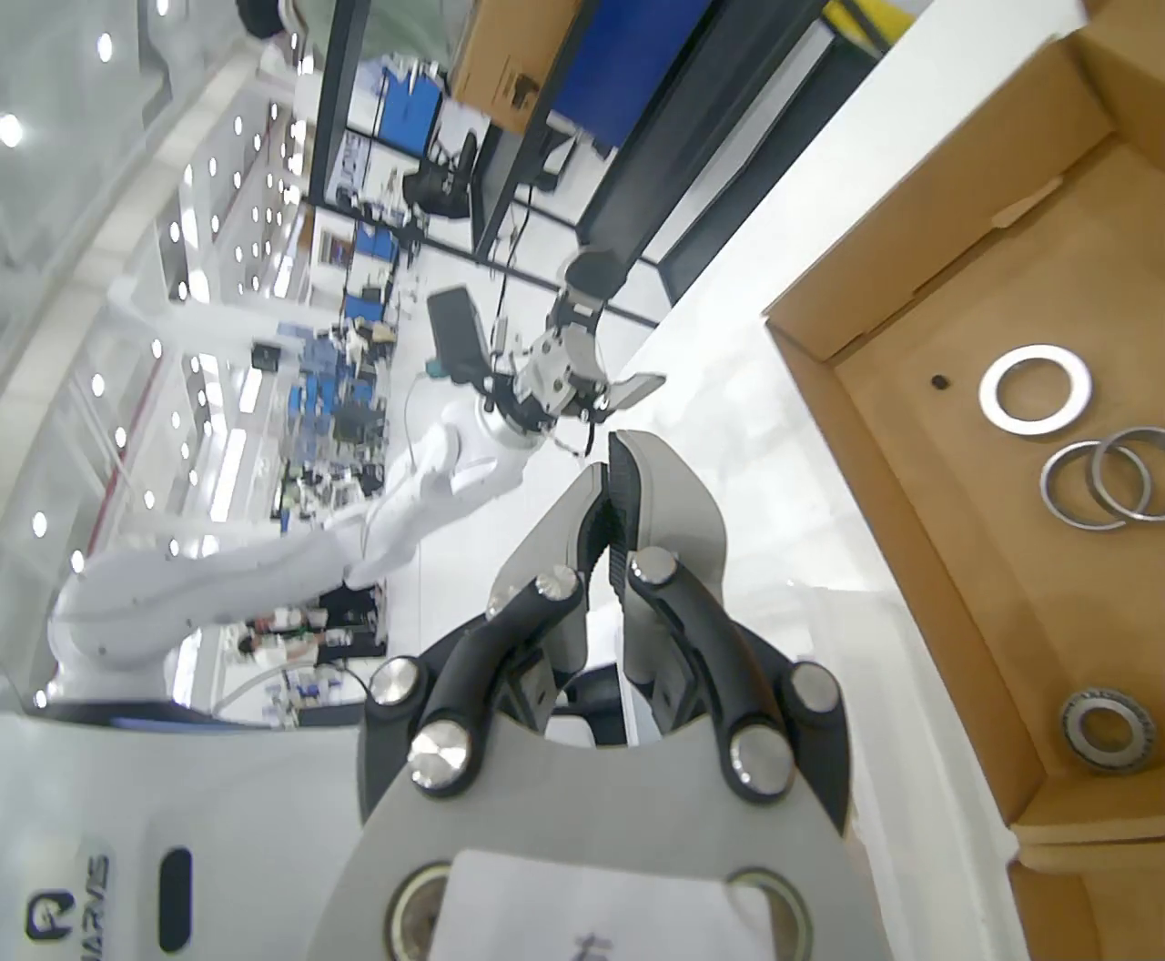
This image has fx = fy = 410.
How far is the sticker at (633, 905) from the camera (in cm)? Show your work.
True size: about 3.6 cm
Opposite edges: (441, 905), (771, 905)
Apparent size = 771 - 441 = 330 px
Distance from the camera = focal length * true size / apparent size = 410 * 3.6 / 330 = 4.5 cm
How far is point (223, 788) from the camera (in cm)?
33.1
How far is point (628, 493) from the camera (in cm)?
10.8
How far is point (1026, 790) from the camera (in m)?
0.195
